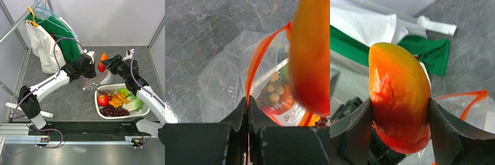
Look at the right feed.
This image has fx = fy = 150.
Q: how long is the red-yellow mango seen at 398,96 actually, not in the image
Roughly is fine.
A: 10 centimeters
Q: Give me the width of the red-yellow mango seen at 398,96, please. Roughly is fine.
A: 5 centimeters
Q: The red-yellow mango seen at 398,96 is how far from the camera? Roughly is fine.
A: 12 centimeters
